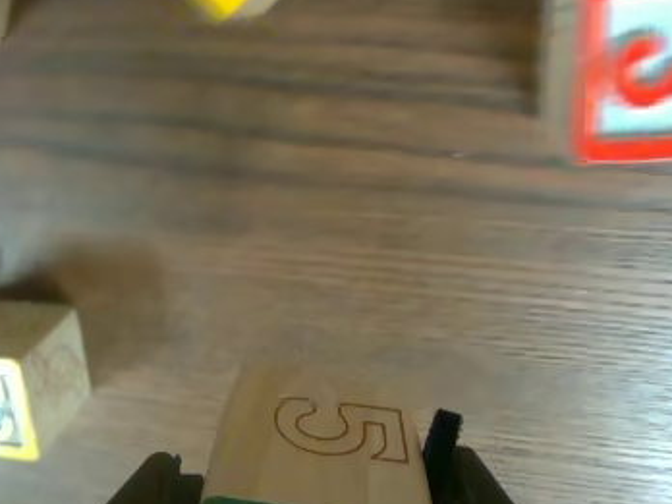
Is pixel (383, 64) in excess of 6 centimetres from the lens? yes
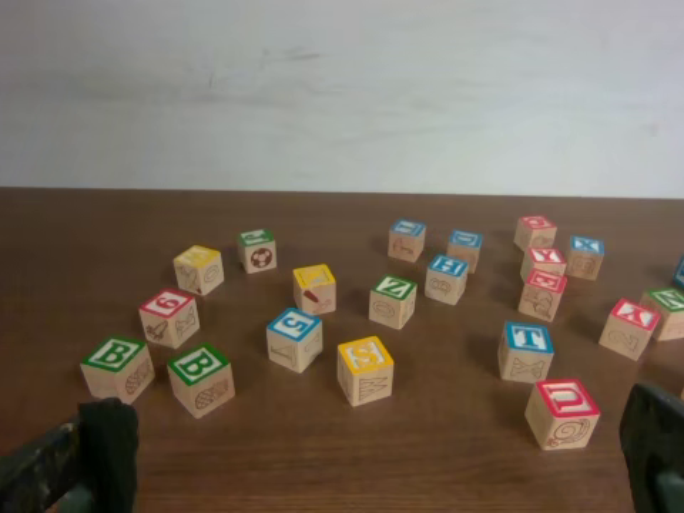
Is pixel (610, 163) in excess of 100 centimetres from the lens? no
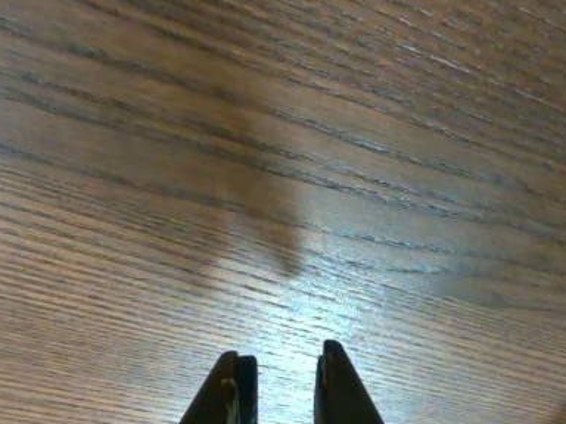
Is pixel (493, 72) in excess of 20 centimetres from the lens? no
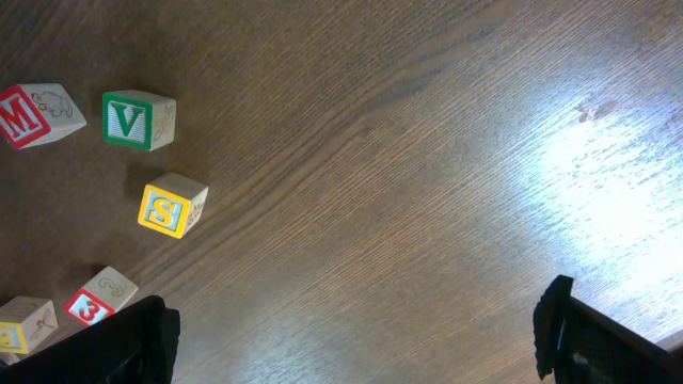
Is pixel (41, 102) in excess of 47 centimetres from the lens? no
